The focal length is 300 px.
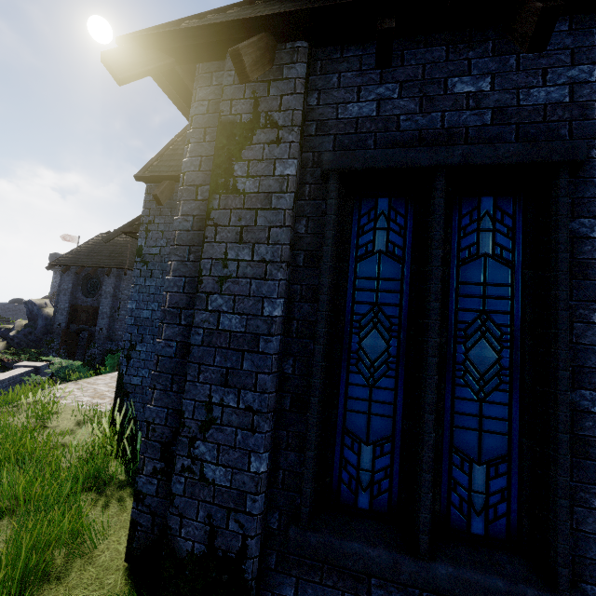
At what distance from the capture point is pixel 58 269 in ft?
187

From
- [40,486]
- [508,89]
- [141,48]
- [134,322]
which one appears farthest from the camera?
[134,322]

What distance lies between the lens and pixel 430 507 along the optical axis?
260 centimetres

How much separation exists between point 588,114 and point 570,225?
1085 millimetres

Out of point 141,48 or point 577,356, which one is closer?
point 577,356

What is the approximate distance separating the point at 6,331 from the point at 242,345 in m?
29.1

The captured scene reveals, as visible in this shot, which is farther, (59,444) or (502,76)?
(59,444)

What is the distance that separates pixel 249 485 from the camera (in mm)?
2842

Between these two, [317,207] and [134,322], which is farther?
[134,322]

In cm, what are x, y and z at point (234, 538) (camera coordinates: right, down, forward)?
(-60, 227, 281)

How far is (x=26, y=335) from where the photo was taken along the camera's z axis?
2173 centimetres

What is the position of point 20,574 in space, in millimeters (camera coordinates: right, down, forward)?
(-2653, 2635, 2844)

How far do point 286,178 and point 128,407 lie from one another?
5.94 meters

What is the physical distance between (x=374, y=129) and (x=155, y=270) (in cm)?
563

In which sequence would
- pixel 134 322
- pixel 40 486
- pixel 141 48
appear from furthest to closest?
1. pixel 134 322
2. pixel 40 486
3. pixel 141 48

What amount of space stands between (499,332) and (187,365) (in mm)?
3116

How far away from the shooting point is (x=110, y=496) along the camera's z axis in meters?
4.47

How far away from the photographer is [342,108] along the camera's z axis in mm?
3324

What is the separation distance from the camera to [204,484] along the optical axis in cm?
294

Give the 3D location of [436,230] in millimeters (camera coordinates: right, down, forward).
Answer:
(1314, -642, 2832)

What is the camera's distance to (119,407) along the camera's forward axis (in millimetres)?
6664

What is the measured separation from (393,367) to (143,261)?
6271 millimetres

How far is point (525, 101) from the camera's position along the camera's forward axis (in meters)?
2.90
